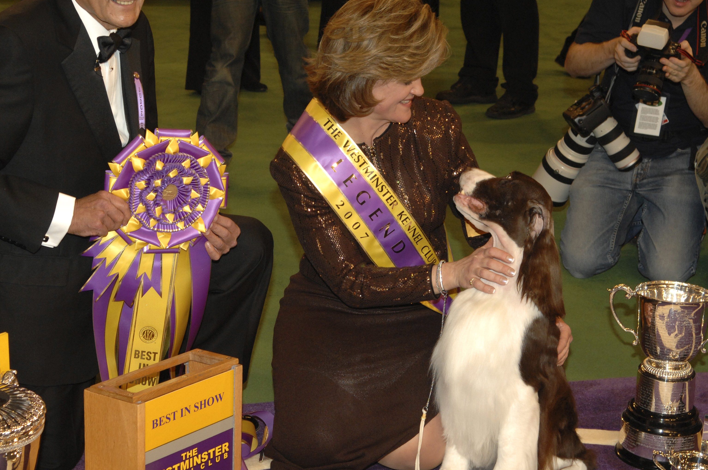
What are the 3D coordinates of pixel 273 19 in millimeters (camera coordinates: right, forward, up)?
(-464, 5281, 1247)

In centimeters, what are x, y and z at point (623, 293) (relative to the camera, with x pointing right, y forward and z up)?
(123, 420, -27)

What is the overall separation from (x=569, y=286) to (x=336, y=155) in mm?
1870

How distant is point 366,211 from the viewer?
2.77m

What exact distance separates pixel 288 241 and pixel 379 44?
202 centimetres

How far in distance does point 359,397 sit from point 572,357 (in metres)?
1.22

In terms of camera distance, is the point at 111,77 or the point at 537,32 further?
the point at 537,32

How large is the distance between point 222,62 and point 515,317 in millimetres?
3263

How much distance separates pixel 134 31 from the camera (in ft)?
9.69

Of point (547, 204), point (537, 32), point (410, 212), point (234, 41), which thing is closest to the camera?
point (547, 204)

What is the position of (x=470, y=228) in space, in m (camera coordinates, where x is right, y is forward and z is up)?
(0.36, 2.85, 0.02)

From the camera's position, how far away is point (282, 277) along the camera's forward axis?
4.07m

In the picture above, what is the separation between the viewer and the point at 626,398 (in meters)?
3.23

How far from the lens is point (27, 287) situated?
250 cm

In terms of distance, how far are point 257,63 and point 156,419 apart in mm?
5617

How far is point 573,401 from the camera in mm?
2597

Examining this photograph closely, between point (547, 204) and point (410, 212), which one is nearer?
point (547, 204)

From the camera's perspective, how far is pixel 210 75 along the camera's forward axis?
17.2 ft

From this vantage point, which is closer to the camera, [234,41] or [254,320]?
[254,320]

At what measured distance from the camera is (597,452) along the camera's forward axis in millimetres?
2879

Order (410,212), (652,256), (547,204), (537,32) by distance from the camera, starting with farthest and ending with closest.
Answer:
(537,32)
(652,256)
(410,212)
(547,204)

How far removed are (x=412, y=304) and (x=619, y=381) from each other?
96 cm

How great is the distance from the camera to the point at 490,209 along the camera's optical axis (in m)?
2.45
